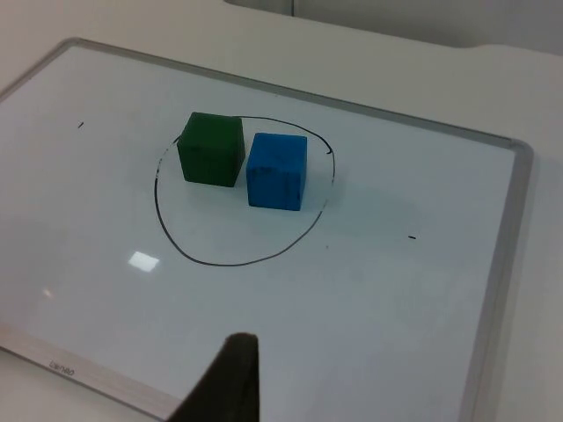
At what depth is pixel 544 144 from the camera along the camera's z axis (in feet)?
1.84

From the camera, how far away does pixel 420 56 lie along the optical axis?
67.3 centimetres

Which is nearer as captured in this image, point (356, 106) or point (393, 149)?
point (393, 149)

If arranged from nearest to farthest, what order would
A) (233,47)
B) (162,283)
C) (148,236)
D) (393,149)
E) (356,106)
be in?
(162,283), (148,236), (393,149), (356,106), (233,47)

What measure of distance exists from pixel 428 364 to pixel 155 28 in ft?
1.86

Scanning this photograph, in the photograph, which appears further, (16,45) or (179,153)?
(16,45)

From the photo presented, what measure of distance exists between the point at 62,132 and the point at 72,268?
193 millimetres

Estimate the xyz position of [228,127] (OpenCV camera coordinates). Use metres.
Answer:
(-0.049, -0.093, 0.505)

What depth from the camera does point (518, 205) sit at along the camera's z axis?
0.50 metres

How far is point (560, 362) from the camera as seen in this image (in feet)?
1.32

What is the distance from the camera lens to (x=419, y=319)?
42.5 cm

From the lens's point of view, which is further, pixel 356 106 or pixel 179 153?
pixel 356 106

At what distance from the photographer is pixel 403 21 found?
735 mm

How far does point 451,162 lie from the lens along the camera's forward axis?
21.40 inches

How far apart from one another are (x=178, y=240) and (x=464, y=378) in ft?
0.86

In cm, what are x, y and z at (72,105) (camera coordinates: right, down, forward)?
(-23.8, -13.9, 61.9)

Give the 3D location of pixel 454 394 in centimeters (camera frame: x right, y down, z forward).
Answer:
(12.4, 12.0, 38.4)

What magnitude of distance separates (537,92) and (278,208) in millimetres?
346

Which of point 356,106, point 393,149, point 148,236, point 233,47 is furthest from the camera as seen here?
point 233,47

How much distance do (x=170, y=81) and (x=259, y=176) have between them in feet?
0.80

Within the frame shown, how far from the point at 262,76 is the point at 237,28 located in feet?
0.39

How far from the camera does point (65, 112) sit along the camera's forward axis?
0.61m

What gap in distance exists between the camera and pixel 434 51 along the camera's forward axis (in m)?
0.68
